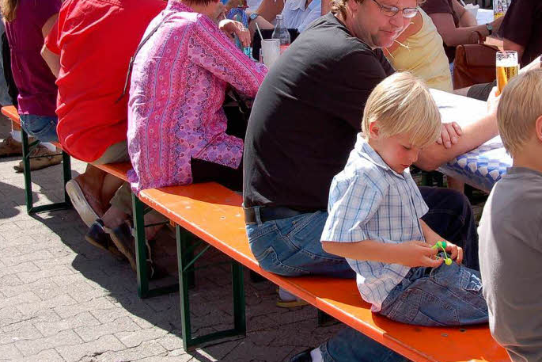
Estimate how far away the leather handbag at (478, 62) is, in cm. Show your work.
Endpoints: (465, 44), (465, 88)
True span ~ 25.1 cm
Span in pixels = 88 - 44 = 44 px
Focal length ~ 890 px
Depth = focal length * true span / span in pixels = 890 * 25.1 / 44 = 507.7 cm
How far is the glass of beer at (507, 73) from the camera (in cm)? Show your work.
Endpoints: (499, 51), (499, 94)
True span ~ 16.3 cm
Span in pixels = 94 - 51 = 43 px
Depth = focal length * true span / span in pixels = 890 * 16.3 / 43 = 337.4 cm
